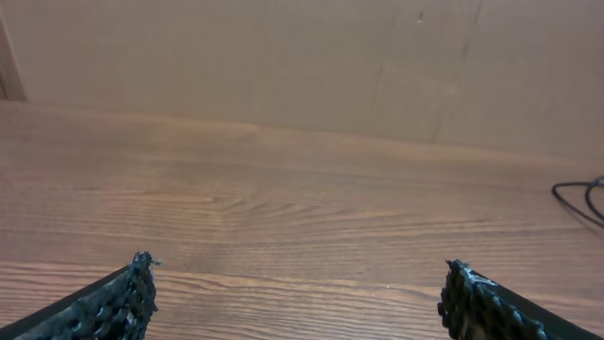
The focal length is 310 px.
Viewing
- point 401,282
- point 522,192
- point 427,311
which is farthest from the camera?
point 522,192

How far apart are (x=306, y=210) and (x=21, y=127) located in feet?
1.659

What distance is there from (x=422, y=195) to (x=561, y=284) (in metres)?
0.183

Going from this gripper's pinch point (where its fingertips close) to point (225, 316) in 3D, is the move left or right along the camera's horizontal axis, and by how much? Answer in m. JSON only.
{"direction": "left", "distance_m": 0.065}

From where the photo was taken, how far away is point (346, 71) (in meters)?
0.574

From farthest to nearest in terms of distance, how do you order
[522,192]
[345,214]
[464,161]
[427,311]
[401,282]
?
[464,161] > [522,192] > [345,214] > [401,282] > [427,311]

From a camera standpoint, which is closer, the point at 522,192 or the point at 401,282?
the point at 401,282

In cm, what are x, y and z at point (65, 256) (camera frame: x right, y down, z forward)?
(-23.0, 8.3, 29.4)

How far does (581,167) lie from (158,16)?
2.784ft

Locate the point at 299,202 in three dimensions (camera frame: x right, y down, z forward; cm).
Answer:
(-0.4, 4.2, 40.8)

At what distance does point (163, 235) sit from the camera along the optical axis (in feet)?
1.087

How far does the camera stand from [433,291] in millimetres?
304

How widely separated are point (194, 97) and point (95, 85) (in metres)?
0.189

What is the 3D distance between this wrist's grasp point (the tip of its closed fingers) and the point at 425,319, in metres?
0.235

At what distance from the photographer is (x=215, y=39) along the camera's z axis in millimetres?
544

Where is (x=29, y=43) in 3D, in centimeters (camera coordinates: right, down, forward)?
(-49.2, -22.8, 54.7)

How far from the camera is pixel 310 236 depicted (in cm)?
35.4

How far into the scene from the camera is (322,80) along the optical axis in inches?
22.94

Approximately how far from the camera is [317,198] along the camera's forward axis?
421 millimetres

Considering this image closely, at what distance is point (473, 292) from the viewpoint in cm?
8.1

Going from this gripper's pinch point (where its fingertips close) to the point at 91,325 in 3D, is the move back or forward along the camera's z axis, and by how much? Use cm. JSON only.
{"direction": "back", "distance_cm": 2.7}

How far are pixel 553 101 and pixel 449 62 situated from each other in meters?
0.239

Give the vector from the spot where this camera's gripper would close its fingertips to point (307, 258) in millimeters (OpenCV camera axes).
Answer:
(5, 59, 229)

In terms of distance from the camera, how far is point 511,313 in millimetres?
67

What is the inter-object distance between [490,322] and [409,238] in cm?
30.9

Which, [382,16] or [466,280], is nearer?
[466,280]

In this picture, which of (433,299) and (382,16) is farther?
(382,16)
